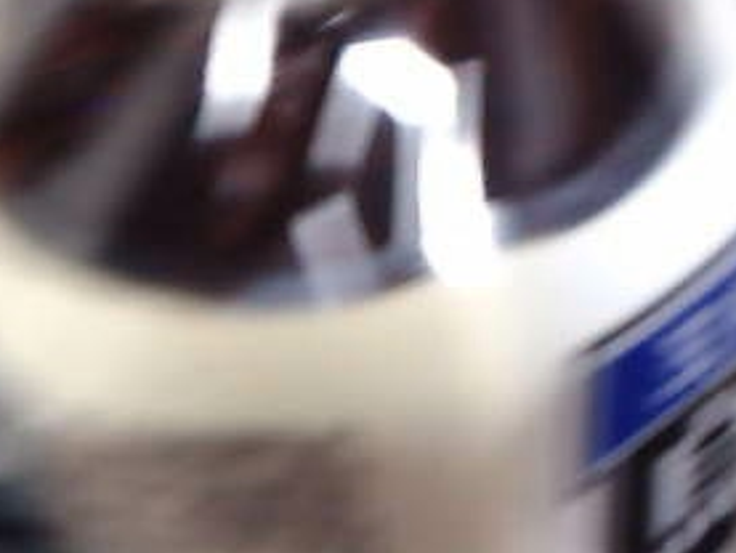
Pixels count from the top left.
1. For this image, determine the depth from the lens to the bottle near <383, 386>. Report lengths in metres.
Its depth is about 0.064 m.
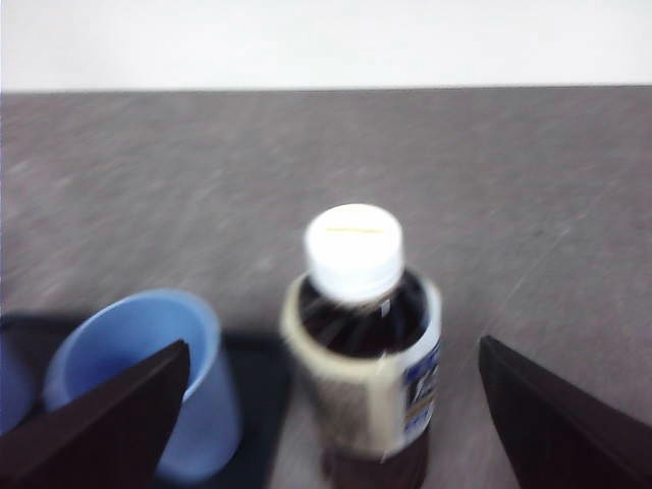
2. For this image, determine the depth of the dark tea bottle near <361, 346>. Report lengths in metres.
Its depth is about 0.154 m.
